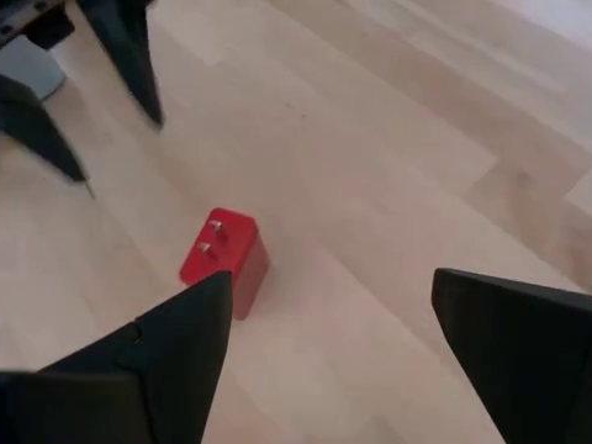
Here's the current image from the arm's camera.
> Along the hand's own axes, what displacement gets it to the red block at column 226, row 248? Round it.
5 centimeters to the left, 3 centimeters down, 10 centimeters forward
